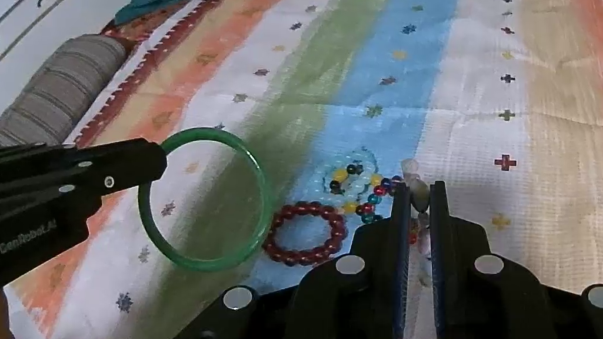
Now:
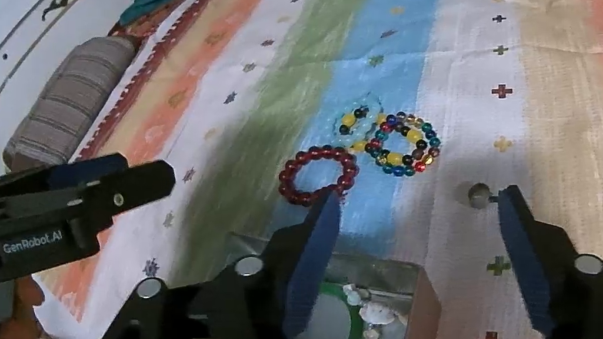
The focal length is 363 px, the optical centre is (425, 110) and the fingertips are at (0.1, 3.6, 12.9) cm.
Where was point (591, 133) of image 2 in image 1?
[594, 216]
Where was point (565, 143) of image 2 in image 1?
[565, 226]
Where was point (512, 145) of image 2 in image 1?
[510, 223]
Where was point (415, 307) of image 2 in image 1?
out of view
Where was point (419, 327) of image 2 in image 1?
out of view
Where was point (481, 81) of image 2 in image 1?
[484, 149]
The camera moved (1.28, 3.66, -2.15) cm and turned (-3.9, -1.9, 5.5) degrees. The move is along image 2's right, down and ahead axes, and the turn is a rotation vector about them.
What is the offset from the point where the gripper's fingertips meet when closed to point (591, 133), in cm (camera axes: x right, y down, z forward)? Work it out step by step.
Same point in image 1: (594, 216)
Lens distortion: too large to triangulate
Depth ≈ 29.5 cm
Right of the camera ≈ 14.6 cm
Down from the camera ≈ 2.0 cm
From the fingertips = (right, down, depth) - fingertips = (14.6, 2.0, 29.5) - (0.1, 3.6, 12.9) = (14.5, -1.6, 16.6) cm
Would closing now pinch that exact spot? no
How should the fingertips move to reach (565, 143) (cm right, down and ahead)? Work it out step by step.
Same point in image 1: (565, 226)
Lens distortion: too large to triangulate
Depth ≈ 29.5 cm
Right of the camera ≈ 12.0 cm
Down from the camera ≈ 2.9 cm
From the fingertips = (right, down, depth) - fingertips = (12.0, 2.9, 29.5) - (0.1, 3.6, 12.9) = (11.9, -0.7, 16.6) cm
Would closing now pinch that exact spot? no
